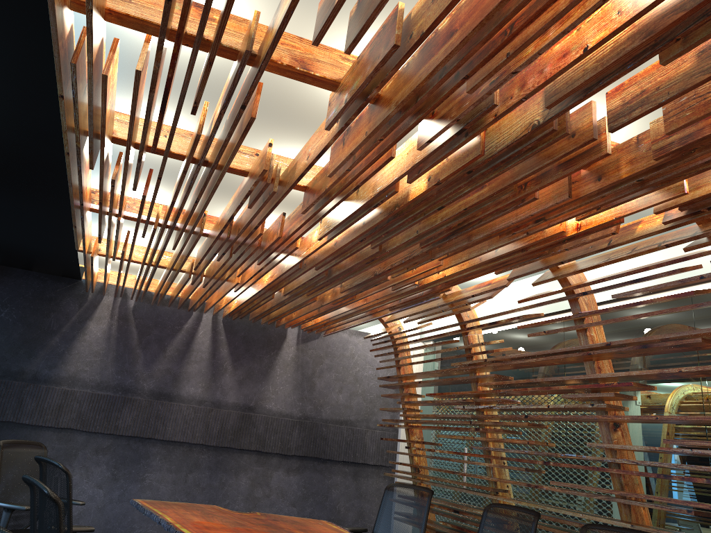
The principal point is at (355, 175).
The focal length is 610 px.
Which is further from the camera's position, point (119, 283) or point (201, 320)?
point (201, 320)

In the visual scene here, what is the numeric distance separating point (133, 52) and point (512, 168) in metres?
2.39

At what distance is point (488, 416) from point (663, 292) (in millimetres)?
1927

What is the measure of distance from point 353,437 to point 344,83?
708 cm

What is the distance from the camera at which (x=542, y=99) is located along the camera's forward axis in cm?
277

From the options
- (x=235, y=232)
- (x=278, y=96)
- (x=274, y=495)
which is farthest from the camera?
(x=274, y=495)

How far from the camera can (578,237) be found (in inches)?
157

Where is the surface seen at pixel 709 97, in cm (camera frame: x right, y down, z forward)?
(146, -32, 250)

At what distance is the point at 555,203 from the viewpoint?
3503 mm

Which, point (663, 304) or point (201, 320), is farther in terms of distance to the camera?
point (201, 320)

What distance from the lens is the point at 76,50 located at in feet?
9.05

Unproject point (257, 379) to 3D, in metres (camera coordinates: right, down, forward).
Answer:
(-1.36, 2.82, 8.41)

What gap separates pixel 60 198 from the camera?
192 inches

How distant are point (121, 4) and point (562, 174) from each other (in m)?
2.28

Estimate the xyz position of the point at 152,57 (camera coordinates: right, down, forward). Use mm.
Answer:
(-1265, -735, 3794)

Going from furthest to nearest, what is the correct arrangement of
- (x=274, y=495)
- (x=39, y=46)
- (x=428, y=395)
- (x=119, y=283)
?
1. (x=274, y=495)
2. (x=119, y=283)
3. (x=428, y=395)
4. (x=39, y=46)

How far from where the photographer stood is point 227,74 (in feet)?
12.7

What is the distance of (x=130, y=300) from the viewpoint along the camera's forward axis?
814 centimetres

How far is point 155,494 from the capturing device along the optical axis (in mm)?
7501

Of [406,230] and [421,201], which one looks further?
[406,230]

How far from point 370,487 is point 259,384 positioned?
2.13m

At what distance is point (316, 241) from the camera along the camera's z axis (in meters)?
4.93

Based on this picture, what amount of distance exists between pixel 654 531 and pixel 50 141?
4.56 meters
